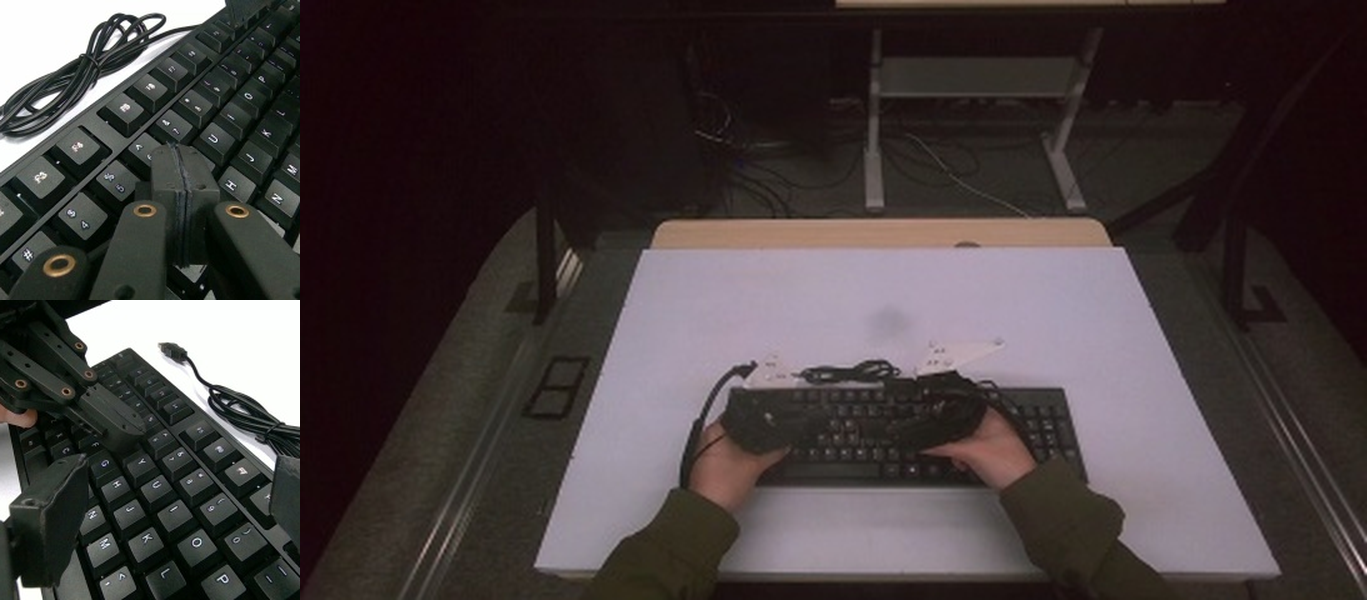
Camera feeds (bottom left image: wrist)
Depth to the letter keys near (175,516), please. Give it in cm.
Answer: 13.2 cm.
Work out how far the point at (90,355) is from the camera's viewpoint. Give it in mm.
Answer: 302 mm.
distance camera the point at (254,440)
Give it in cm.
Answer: 17.7 cm.
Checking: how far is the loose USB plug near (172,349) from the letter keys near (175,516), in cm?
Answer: 17.6 cm.
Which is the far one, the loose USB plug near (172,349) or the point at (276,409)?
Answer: The loose USB plug near (172,349).
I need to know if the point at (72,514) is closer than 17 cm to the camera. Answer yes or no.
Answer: Yes.
